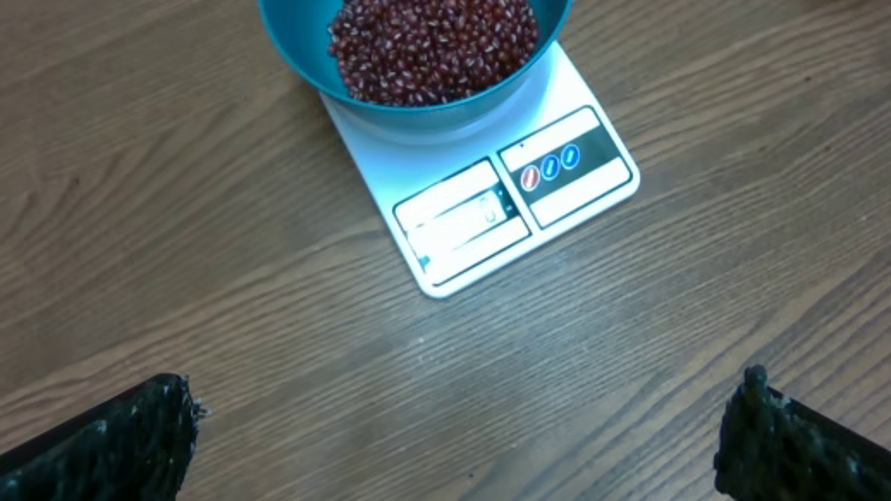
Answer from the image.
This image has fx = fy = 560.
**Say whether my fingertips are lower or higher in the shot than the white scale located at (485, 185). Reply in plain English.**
In the shot, the fingertips appear lower than the white scale located at (485, 185).

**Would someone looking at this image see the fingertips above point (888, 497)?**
Yes.

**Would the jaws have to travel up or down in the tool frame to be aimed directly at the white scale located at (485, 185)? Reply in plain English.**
In the gripper frame, the vertical direction toward the white scale located at (485, 185) is down.

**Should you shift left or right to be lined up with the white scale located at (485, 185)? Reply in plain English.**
To line up with the white scale located at (485, 185), the gripper must shift right.

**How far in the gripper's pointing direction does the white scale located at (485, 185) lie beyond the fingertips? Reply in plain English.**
Projected onto the approach axis, the distance from the fingertips to the white scale located at (485, 185) comes to 24.5 centimetres.

